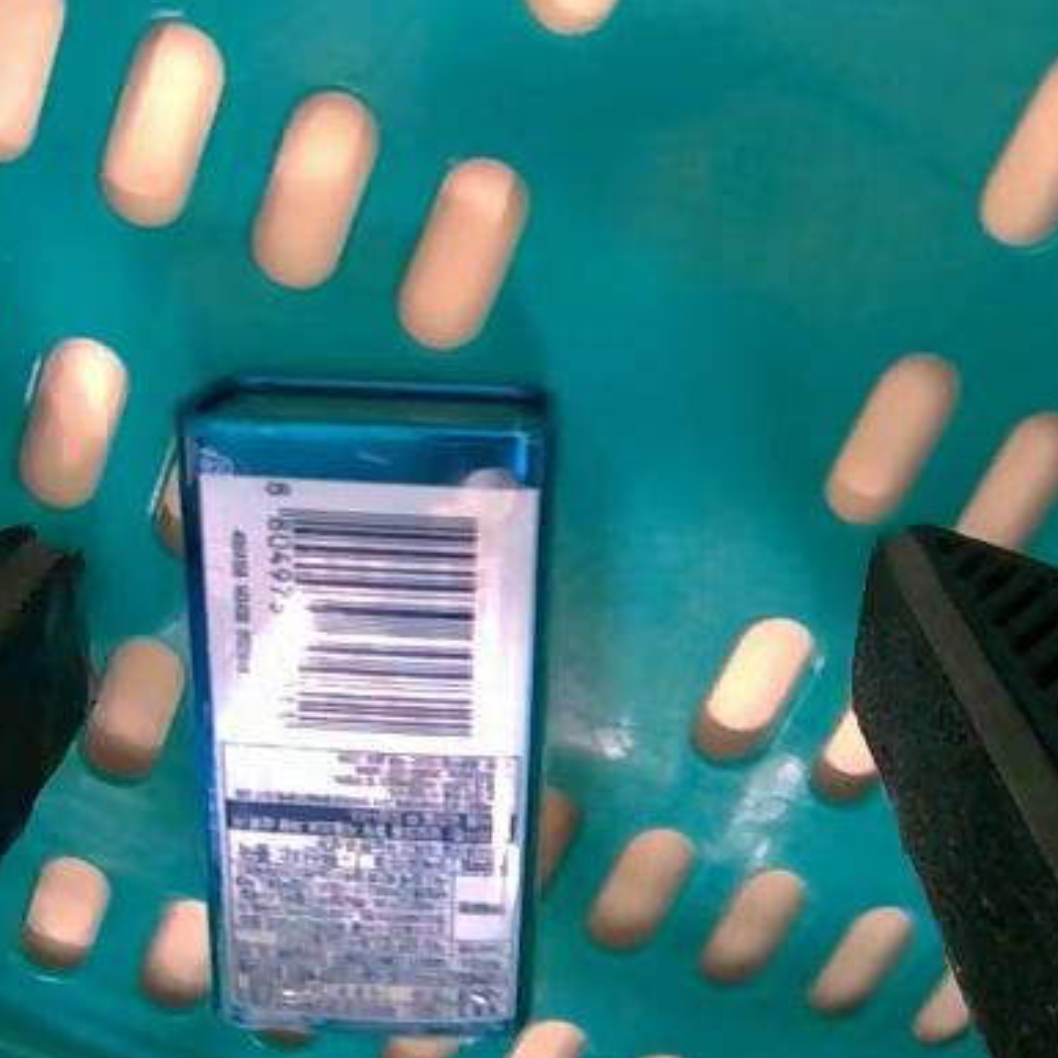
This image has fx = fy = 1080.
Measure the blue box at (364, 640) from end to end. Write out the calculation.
True size ≈ 8.0 cm
Edge pixels: (364, 380), (364, 1029)
Size in the image = 1029 - 380 = 649 px
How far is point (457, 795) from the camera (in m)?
0.12
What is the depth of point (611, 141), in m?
0.12
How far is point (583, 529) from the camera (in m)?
0.13
